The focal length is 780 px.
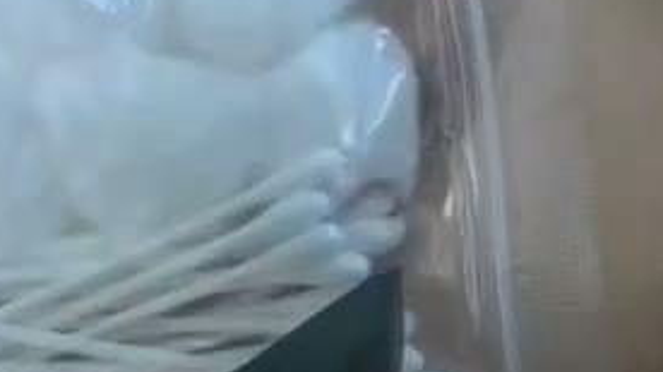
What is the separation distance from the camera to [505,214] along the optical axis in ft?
0.34

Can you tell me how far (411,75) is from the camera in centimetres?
10.7

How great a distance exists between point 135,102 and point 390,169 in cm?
3.6

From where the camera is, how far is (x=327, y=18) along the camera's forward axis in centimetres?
10.9

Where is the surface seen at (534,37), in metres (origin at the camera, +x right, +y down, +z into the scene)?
(0.028, -0.020, 0.103)

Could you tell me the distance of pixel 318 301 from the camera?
0.355 feet

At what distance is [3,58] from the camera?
0.394 feet

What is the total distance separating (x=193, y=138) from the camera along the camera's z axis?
4.38 inches

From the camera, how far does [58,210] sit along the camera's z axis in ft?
0.39

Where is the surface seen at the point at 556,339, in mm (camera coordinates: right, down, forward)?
(29, 20, 99)

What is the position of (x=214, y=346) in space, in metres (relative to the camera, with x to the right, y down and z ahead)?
(-0.015, 0.022, 0.112)

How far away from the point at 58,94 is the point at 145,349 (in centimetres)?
3.7

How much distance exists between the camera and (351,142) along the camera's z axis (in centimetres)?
10.6

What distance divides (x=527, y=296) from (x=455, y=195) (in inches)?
0.66

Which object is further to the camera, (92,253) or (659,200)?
(92,253)

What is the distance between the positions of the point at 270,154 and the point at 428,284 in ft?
0.09

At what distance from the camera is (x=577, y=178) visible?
0.10m

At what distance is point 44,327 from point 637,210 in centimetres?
8.3
